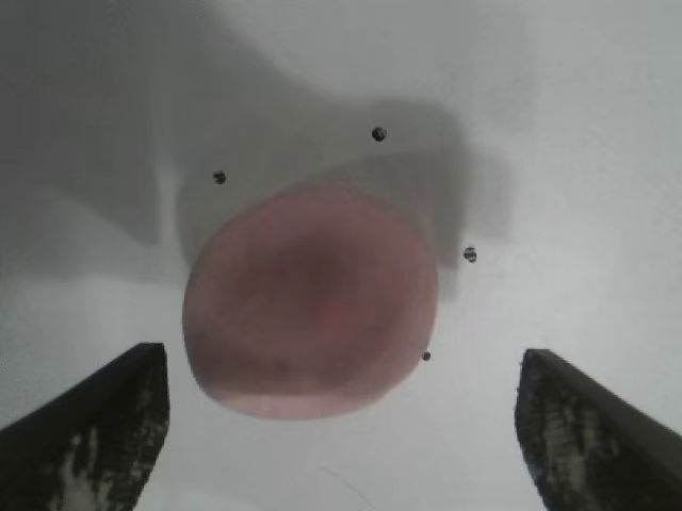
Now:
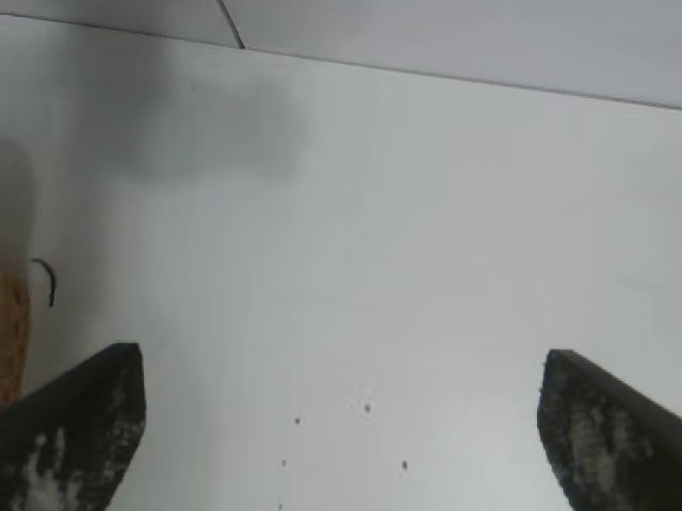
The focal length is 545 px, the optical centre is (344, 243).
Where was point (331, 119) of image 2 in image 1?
out of view
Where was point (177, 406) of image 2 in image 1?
out of view
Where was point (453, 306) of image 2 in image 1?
out of view
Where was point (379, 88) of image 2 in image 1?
out of view
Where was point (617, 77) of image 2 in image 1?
out of view
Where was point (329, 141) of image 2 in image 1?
out of view
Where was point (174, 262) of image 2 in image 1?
out of view
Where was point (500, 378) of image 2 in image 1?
out of view
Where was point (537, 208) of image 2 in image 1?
out of view
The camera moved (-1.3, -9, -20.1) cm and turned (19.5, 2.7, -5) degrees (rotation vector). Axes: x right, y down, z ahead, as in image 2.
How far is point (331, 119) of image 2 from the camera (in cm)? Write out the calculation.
In image 1: out of view, so can't triangulate
Depth: about 37.6 cm
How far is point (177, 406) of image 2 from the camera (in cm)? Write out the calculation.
In image 1: out of view, so can't triangulate
Depth: about 35.9 cm
